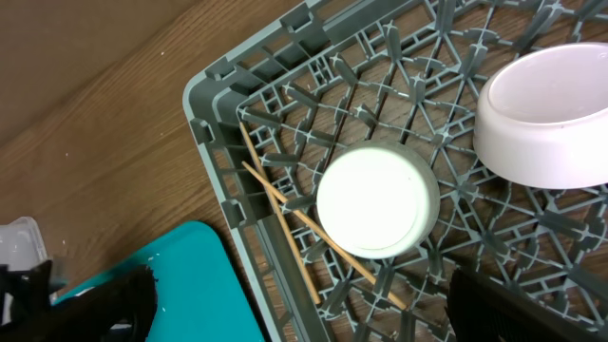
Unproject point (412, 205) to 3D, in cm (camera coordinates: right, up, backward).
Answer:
(9.2, -3.0, -25.4)

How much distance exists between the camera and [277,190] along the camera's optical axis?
361 millimetres

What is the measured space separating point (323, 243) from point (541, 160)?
21.7 cm

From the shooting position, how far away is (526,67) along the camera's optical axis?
229 mm

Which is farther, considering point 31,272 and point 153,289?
point 31,272

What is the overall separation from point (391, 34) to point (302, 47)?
98mm

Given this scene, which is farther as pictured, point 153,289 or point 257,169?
point 257,169

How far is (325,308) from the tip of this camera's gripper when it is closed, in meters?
0.284

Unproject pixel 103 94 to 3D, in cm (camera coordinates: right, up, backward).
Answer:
(-34.1, 12.9, -52.6)

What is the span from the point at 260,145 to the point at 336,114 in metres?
0.104

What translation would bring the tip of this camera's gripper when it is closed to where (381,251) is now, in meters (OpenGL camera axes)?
(0.068, -0.035, -0.168)

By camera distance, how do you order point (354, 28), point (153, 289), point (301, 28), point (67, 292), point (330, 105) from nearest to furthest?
point (153, 289) → point (301, 28) → point (354, 28) → point (330, 105) → point (67, 292)

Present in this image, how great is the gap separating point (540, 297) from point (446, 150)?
16.5cm

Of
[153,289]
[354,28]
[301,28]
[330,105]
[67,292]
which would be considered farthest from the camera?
[67,292]

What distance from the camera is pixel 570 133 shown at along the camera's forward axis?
19.2cm

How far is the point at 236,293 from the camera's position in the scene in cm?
42.5

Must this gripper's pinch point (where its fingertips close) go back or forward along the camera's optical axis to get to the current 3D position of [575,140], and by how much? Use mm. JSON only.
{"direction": "forward", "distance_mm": 98}

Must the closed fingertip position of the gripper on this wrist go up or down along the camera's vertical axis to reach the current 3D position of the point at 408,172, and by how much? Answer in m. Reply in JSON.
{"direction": "up", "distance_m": 0.033}

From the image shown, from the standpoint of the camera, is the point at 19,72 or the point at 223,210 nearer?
the point at 223,210

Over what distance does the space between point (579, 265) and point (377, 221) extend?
7.72 inches

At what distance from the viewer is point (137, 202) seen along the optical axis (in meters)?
0.496

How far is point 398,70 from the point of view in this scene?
34.4cm

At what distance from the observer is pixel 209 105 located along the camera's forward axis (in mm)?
360

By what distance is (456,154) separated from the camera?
32.0 cm

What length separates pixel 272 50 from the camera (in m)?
0.327

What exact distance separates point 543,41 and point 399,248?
24.5cm

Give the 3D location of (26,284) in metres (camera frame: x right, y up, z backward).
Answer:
(-0.319, -0.133, -0.354)
